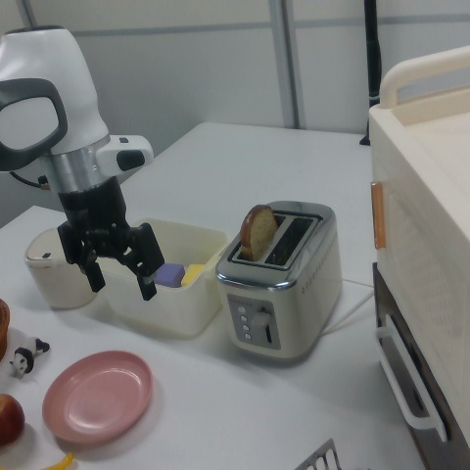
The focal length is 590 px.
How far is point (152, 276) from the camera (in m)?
0.753
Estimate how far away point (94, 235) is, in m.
0.753
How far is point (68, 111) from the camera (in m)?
0.647
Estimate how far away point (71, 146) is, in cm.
66.4
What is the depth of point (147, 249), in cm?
71.9
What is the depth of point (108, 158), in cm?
68.3
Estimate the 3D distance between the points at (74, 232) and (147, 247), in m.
0.120
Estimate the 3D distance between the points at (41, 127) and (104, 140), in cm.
9.4
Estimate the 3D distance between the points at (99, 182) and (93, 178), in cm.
1.9
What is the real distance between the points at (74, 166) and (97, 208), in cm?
5.9
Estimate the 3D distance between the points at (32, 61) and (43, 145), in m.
0.087
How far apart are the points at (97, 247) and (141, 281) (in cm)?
7.3
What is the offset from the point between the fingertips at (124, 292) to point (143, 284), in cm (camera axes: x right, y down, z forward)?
2.8, -1.4, -4.6
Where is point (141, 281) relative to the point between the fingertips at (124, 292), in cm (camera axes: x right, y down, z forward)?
2.6, -1.8, -5.0
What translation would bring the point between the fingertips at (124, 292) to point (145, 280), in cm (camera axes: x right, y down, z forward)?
3.1, -1.9, -4.8
